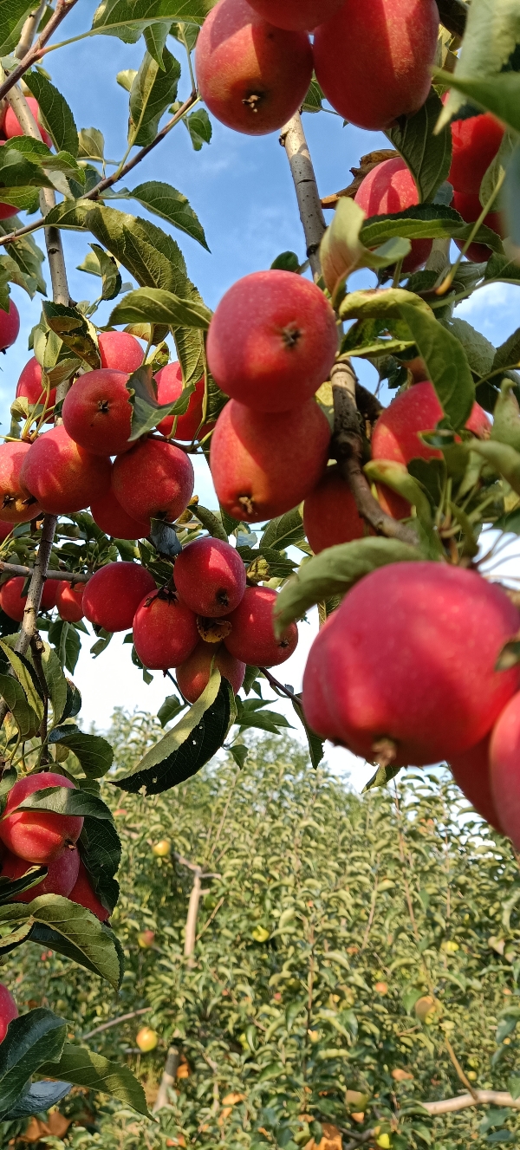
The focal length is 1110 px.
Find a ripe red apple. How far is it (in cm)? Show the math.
Position in the image: (271, 341)
Edge pixels: (256, 410), (289, 271)
Span in pixels = sqrt((289 - 256)^2 + (410 - 271)^2) = 143 px
True span ≈ 5.3 cm
Distance from the camera = focal length * true span / span in pixels = 1110 * 5.3 / 143 = 41.1 cm
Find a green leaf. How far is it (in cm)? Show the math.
Position in the image: (337, 574)
Edge pixels: (276, 606), (406, 543)
Span in pixels = sqrt((406 - 276)^2 + (606 - 543)^2) = 144 px
True span ≈ 4.7 cm
Distance from the camera = focal length * true span / span in pixels = 1110 * 4.7 / 144 = 36.2 cm
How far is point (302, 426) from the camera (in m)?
0.426
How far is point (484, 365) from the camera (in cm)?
49.4
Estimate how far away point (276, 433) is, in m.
0.427
